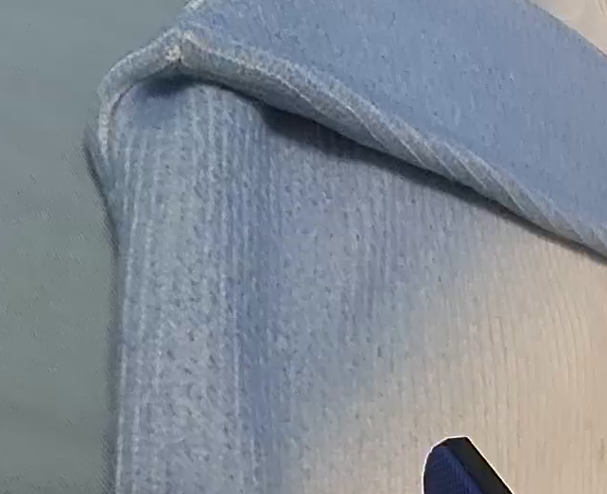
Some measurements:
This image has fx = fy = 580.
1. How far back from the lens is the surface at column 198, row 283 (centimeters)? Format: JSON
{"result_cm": 19.9}
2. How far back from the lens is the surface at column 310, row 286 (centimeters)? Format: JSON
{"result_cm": 24.6}
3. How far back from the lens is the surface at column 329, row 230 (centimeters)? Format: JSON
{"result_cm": 26.0}
